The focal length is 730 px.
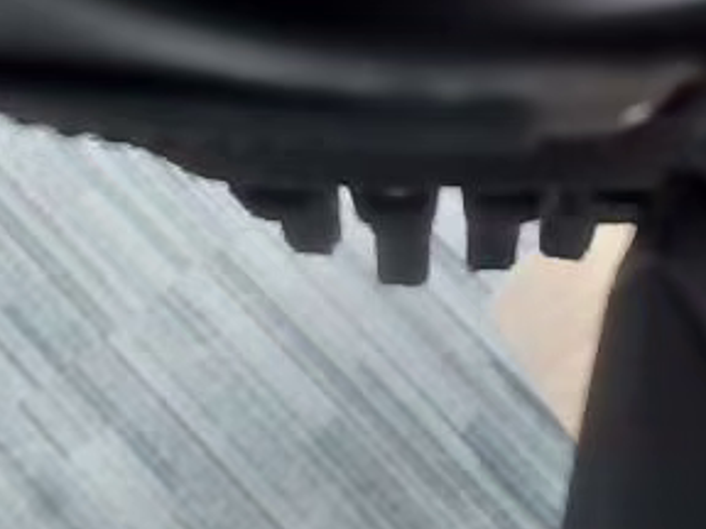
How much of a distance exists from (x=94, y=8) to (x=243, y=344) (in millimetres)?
505

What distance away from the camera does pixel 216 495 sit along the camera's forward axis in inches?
20.19

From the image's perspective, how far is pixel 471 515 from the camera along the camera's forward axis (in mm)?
514

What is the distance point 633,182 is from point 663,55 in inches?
0.83

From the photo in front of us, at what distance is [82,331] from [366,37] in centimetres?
53.1

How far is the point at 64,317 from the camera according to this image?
1.794 feet

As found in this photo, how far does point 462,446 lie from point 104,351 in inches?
10.29

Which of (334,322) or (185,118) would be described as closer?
(185,118)

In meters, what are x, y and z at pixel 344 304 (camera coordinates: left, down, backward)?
(0.005, 0.033, -0.561)

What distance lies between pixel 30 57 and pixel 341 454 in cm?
49.5

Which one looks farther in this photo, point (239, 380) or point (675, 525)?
point (239, 380)

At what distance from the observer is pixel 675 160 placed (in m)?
0.061

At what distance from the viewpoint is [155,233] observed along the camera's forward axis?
22.46 inches

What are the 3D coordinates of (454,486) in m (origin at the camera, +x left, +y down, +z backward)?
(-0.074, 0.164, -0.521)

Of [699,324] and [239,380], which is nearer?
[699,324]

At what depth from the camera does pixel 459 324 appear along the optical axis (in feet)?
1.840

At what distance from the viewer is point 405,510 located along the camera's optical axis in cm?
51.4

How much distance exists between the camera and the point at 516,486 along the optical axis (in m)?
0.522

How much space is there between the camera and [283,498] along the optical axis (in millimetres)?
514

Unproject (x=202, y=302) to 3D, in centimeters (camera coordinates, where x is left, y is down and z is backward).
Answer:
(10.7, 3.0, -55.5)

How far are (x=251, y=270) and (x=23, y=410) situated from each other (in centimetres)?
17.3
